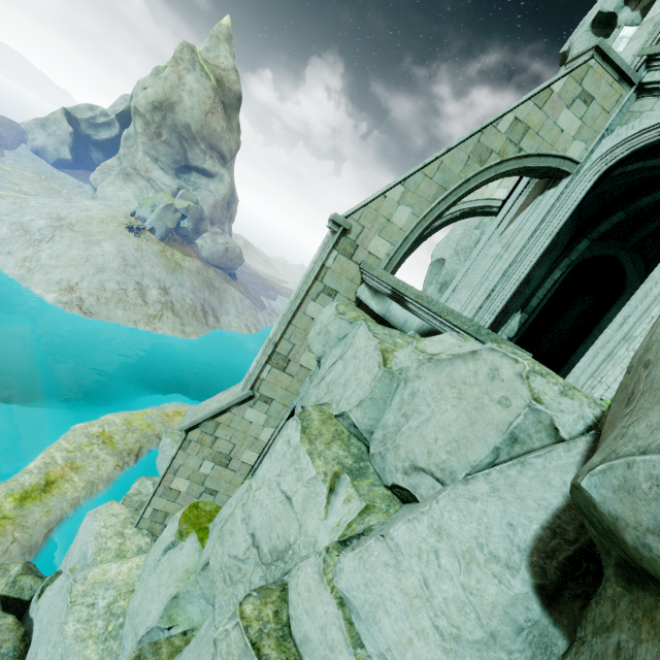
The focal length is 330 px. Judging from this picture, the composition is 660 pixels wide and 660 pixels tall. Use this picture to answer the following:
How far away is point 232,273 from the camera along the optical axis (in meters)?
47.3

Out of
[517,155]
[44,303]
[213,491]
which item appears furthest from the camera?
[44,303]

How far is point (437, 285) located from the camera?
1986cm

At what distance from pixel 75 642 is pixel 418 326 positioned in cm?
895

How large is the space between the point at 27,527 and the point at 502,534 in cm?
1744

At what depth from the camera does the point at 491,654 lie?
6.00 feet

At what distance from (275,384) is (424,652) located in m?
6.94

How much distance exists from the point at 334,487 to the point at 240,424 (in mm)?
5782

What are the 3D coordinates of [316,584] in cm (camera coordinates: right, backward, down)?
(-10, -243, 187)

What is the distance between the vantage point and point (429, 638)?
194 cm

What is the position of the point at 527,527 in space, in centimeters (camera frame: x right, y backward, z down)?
(114, -191, 114)

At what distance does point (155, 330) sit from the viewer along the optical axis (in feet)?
103

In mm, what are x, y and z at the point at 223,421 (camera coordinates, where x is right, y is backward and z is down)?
(-2820, -8719, 2411)

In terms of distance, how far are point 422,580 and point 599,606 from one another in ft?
3.28

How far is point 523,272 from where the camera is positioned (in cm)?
823

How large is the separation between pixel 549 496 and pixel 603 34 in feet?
55.1

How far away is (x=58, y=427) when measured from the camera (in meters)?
18.0

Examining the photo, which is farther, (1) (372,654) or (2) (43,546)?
(2) (43,546)

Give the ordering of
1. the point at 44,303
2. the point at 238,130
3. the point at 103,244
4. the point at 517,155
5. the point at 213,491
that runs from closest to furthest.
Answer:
the point at 517,155
the point at 213,491
the point at 44,303
the point at 103,244
the point at 238,130

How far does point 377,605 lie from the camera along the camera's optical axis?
2158 mm

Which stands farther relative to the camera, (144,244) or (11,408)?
(144,244)

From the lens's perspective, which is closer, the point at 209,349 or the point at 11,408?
the point at 11,408

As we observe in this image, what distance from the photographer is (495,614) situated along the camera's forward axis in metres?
1.87
